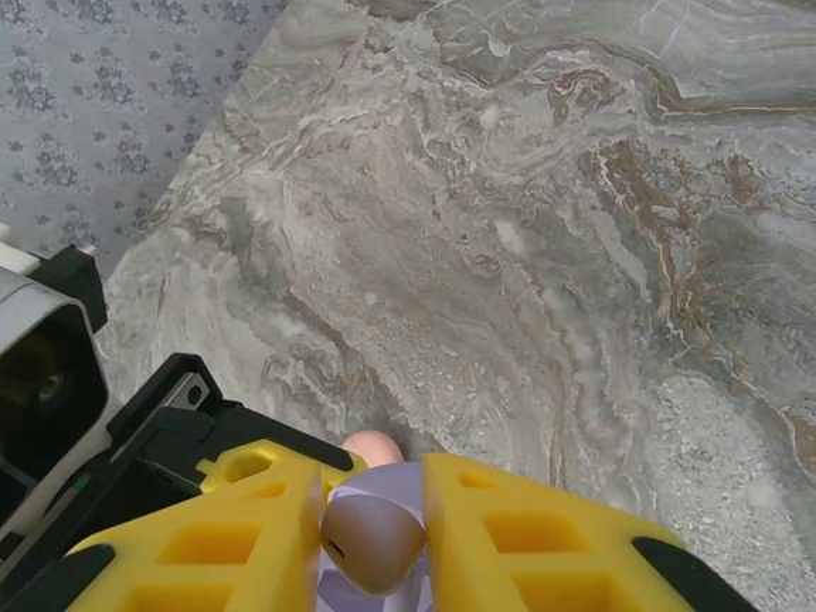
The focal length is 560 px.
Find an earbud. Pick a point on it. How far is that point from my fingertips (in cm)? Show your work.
Where the fingertips would meet: at (370, 482), depth ≈ 9.3 cm
Earbud: at (373, 540), depth ≈ 9.1 cm
Ahead = object depth − fingertip depth = 9.1 − 9.3 = -0.2 cm
Right of the fingertips ≈ 0.0 cm
Down from the fingertips ≈ 0.9 cm
Straight-line distance = √(ahead² + right² + down²) = √((-0.2)² + 0.0² + 0.9²) = 0.9 cm
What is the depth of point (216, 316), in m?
0.518
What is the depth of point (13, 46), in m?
0.560
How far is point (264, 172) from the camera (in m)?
0.570
